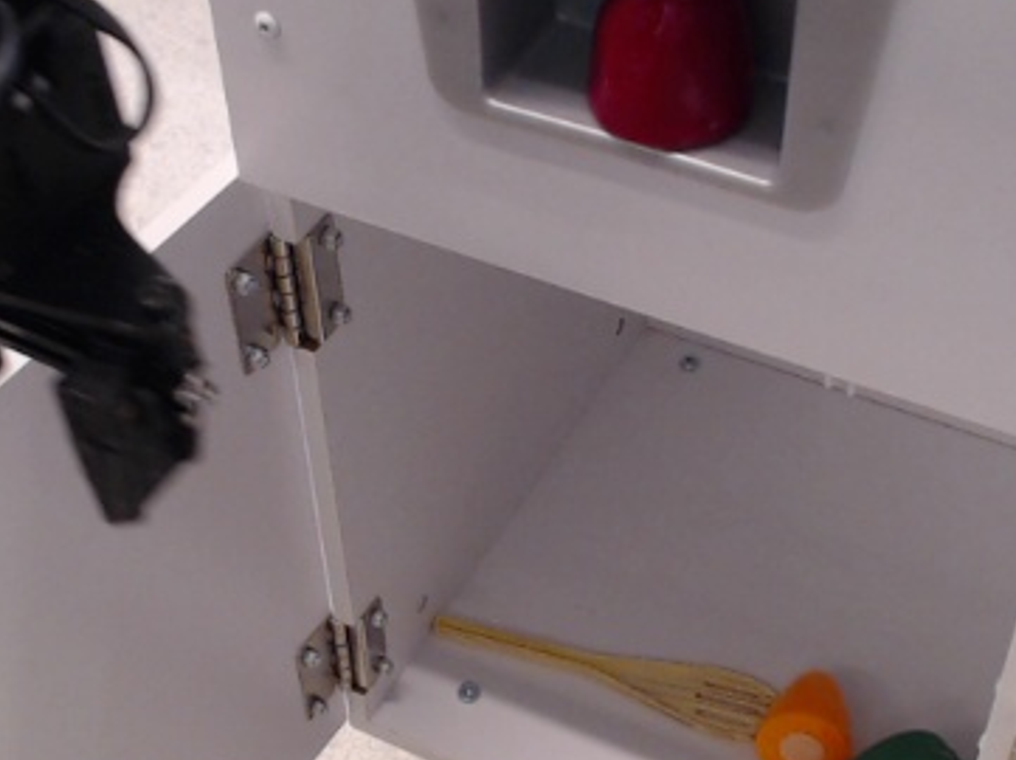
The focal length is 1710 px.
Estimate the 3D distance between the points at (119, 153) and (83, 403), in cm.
5.3
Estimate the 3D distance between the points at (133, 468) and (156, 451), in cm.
2.1
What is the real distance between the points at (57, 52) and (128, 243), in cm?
3.9
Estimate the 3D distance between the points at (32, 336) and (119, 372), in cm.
2.7
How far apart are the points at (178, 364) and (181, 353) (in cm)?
0.2
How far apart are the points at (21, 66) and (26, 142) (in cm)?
1.7
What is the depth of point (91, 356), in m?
0.339
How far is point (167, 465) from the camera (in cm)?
38.1
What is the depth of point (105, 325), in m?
0.326
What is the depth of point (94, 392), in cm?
33.6
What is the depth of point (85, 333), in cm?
34.9
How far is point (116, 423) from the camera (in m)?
0.341
